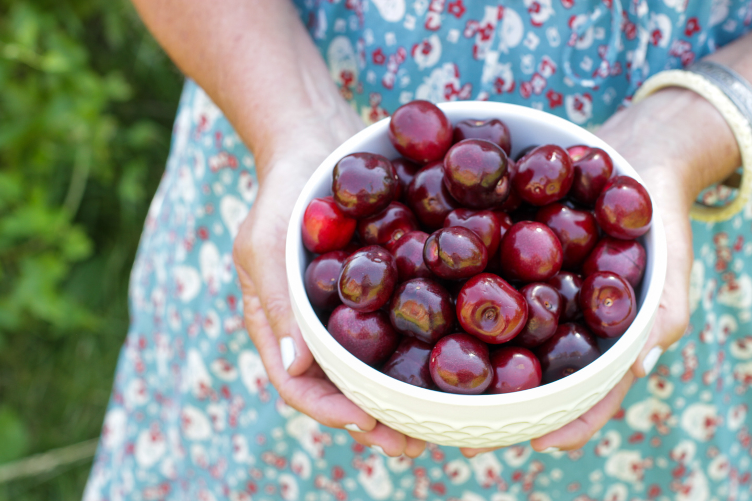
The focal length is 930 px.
measured depth of the cream ceramic bowl: 334 mm
camera depth of the bowl rim: 332 mm
far object the dark red cherry at (x=364, y=333) vs the spot at pixel (x=724, y=23): the spot at pixel (x=724, y=23)
the bright red cherry at (x=491, y=309) camera depth: 336 mm
